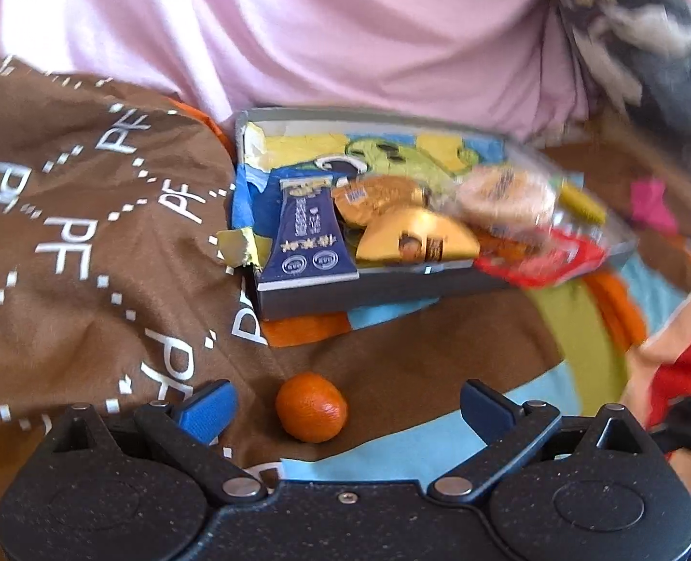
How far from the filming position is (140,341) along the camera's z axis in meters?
0.125

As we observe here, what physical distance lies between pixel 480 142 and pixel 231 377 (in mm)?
432

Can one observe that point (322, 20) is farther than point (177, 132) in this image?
Yes

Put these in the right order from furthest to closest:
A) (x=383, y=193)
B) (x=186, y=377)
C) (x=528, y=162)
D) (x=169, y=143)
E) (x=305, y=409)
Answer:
(x=528, y=162), (x=383, y=193), (x=169, y=143), (x=305, y=409), (x=186, y=377)

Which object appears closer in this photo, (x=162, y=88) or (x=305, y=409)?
(x=305, y=409)

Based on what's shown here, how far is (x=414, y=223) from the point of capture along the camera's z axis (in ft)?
0.611

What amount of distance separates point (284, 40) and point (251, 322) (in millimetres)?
306

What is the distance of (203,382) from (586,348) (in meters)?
0.257

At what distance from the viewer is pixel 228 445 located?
13.3 centimetres

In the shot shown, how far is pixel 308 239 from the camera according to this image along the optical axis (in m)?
0.192

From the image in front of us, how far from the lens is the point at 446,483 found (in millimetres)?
59

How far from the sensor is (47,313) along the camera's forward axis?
0.337ft

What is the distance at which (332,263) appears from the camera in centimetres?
17.3

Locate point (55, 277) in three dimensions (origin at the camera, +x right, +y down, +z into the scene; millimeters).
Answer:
(-113, -3, 107)

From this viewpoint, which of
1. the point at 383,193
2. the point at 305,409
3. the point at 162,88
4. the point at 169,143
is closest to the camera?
the point at 305,409

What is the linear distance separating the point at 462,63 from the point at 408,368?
0.417 m

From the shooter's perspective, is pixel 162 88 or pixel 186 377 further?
pixel 162 88

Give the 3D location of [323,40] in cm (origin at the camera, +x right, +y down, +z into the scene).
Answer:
(-2.4, -26.4, 33.2)

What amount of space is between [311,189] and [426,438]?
0.181m

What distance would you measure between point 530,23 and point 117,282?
673 millimetres

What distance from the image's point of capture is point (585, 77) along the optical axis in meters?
0.478

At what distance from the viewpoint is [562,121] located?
484 mm

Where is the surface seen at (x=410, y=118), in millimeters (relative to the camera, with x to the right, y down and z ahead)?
(77, -194, 397)
